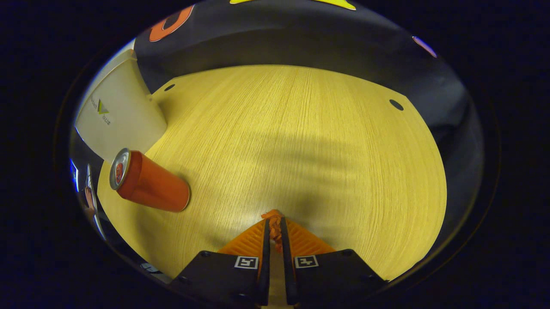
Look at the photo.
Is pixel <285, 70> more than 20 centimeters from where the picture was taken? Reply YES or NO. YES
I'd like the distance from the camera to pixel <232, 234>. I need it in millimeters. 141 millimeters
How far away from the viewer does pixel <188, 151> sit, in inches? 8.2 inches
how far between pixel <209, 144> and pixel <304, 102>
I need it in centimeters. 20.0 centimeters
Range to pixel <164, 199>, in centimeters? 11.5 centimeters
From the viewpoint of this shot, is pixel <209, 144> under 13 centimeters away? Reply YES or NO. NO
